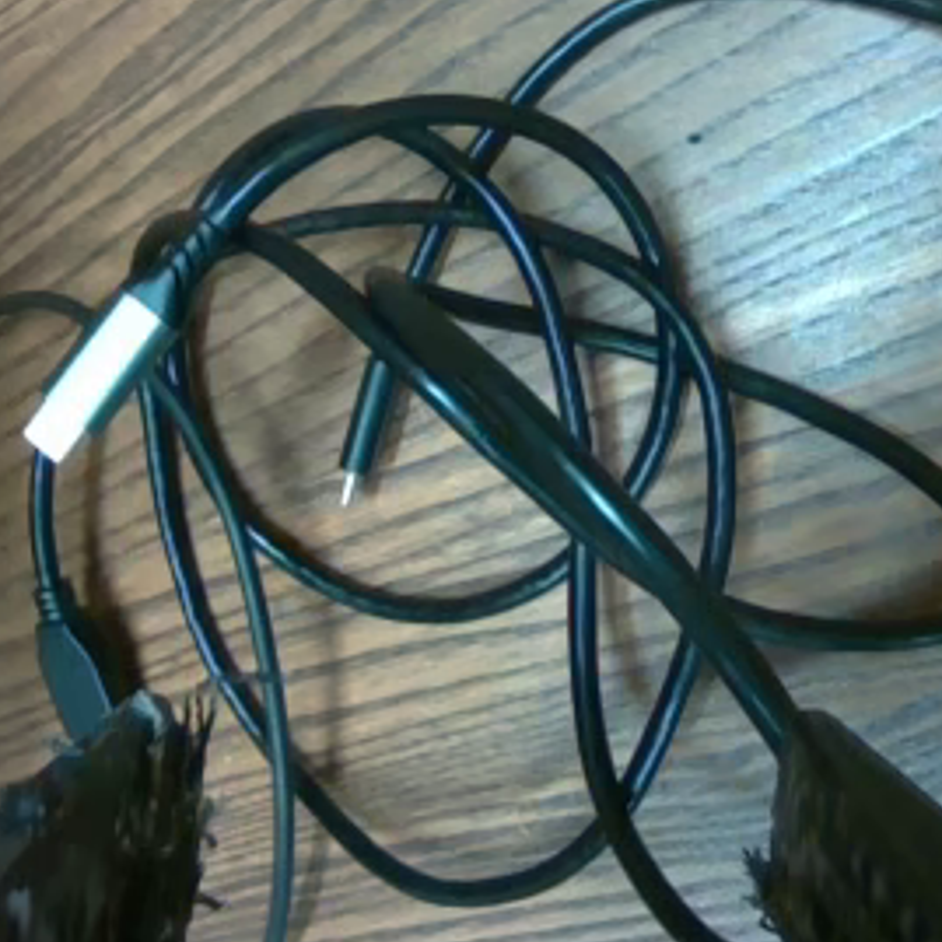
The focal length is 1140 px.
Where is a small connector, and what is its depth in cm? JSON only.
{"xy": [117, 351], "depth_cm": 16.8}
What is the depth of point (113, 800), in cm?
7.4
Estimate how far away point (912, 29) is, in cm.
19.2
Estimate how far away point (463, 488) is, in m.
0.222
